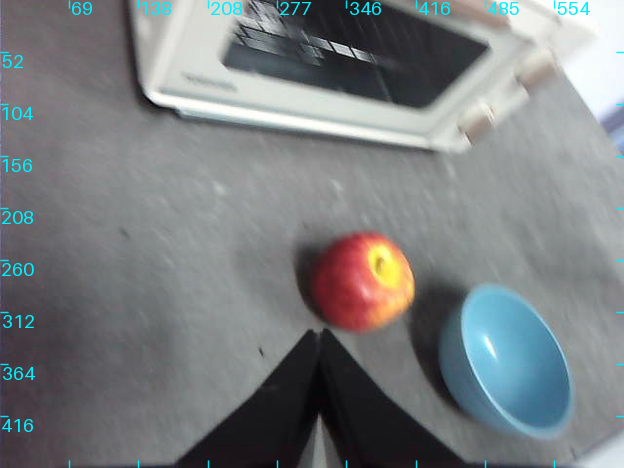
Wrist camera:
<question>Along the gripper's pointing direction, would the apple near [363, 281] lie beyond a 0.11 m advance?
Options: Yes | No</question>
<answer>Yes</answer>
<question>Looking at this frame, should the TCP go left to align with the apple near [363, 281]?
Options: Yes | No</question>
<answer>No</answer>
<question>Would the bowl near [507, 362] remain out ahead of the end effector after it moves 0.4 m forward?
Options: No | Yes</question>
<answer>No</answer>
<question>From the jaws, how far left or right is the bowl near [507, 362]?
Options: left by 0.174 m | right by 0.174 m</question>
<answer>right by 0.174 m</answer>
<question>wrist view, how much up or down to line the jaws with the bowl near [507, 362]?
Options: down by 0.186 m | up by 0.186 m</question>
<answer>down by 0.186 m</answer>
